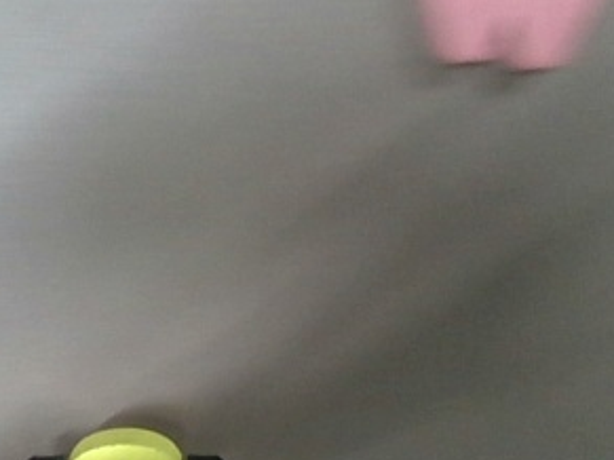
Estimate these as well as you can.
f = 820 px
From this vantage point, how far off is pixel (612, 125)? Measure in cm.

17.7 centimeters, roughly.

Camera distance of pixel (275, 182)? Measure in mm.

166 millimeters from the camera.

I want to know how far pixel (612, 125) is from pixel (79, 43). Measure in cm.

Best guess: 10.9 centimeters.

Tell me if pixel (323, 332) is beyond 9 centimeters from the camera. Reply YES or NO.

YES

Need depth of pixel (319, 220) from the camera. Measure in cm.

Its depth is about 16.9 centimeters.

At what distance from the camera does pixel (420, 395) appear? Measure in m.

Maybe 0.178 meters.

